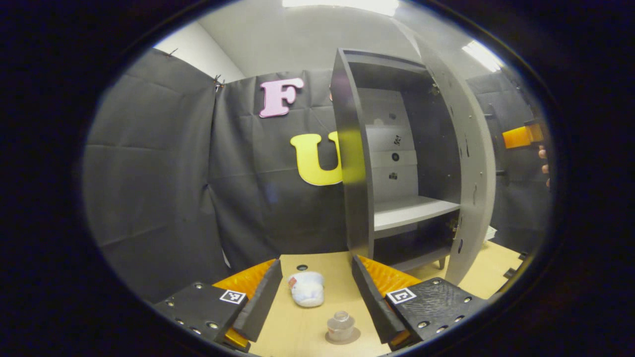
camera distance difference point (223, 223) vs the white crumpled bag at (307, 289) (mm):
344
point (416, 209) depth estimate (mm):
461
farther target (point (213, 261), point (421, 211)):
point (213, 261)
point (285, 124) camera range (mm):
836
